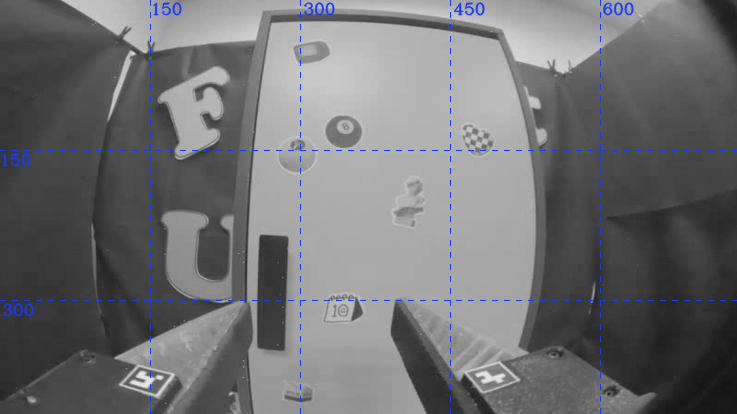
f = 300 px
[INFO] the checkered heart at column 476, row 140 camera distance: 385 mm
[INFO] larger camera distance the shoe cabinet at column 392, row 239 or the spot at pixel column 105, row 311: The spot at pixel column 105, row 311
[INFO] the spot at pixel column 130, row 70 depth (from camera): 744 mm
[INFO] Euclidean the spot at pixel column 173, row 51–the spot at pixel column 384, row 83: 1021 mm
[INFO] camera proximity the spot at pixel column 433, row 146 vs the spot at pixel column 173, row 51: The spot at pixel column 433, row 146
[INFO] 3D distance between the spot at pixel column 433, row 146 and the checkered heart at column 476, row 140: 68 mm
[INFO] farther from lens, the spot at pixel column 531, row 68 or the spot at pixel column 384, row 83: The spot at pixel column 531, row 68
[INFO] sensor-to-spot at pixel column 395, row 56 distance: 389 mm
